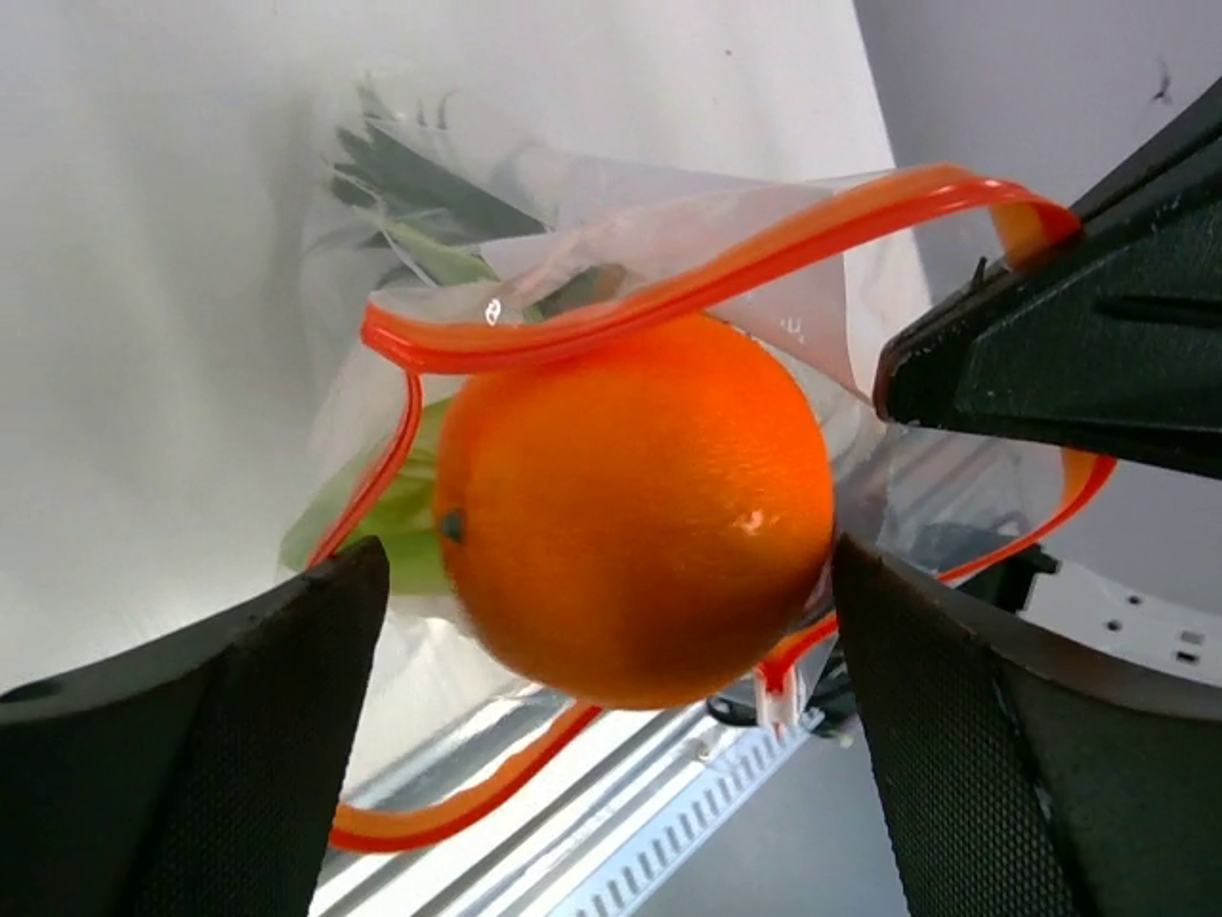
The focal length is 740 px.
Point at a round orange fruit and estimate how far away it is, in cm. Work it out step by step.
Position in the image: (634, 495)
Endpoints: (452, 576), (829, 470)
Span in pixels = √((829 − 452)² + (576 − 470)²) = 392 px
Real span ≈ 6.9 cm
Distance = focal length × real span ÷ span in pixels = 740 × 6.9 ÷ 392 = 13.0 cm
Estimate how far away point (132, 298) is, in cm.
27.5
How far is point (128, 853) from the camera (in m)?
0.070
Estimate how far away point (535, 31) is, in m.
0.385
